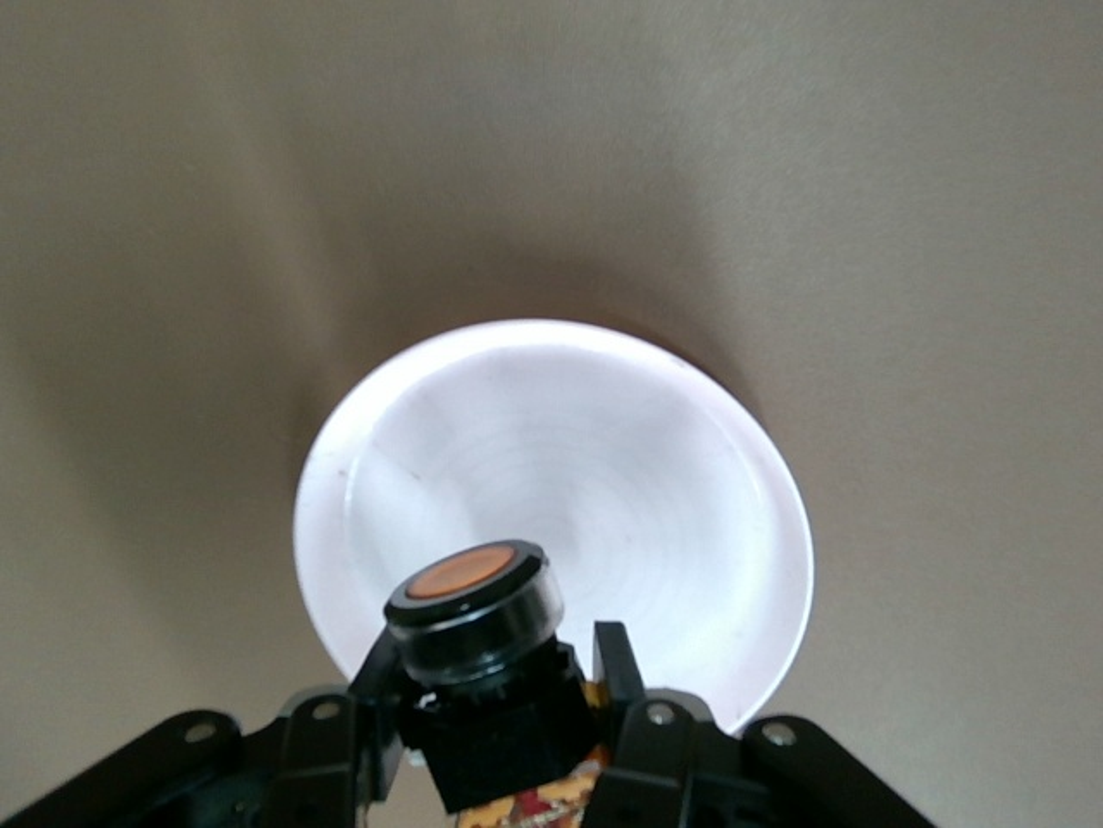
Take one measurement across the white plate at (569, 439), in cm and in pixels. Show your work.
Actual size ≈ 17.7 cm
Edge pixels: (302, 477), (810, 549)
Size in the image = sqrt((810 - 302)^2 + (549 - 477)^2) = 513 px
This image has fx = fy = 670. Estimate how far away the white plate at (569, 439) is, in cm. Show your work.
Distance from the camera = focal length * actual size / size in the image = 670 * 17.7 / 513 = 23.1 cm
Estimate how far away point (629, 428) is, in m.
0.22
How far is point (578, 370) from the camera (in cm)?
21.8
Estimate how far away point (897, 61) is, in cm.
18.9
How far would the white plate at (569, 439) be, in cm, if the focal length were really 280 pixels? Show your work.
Distance from the camera = focal length * actual size / size in the image = 280 * 17.7 / 513 = 9.7 cm
